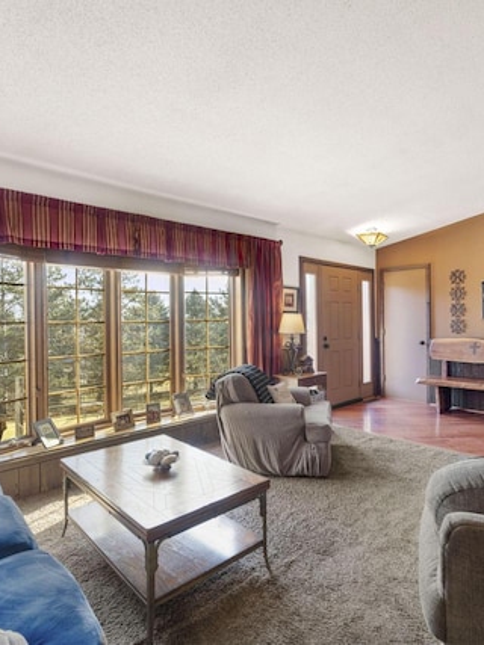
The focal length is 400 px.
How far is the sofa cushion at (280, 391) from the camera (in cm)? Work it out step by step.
Edge pixels: (280, 382), (289, 404)
Actual span ~ 21.2 cm
Span in the image = sqrt((289 - 280)**2 + (404 - 382)**2) = 24 px
Distance = focal length * actual span / span in the image = 400 * 21.2 / 24 = 353.3 cm
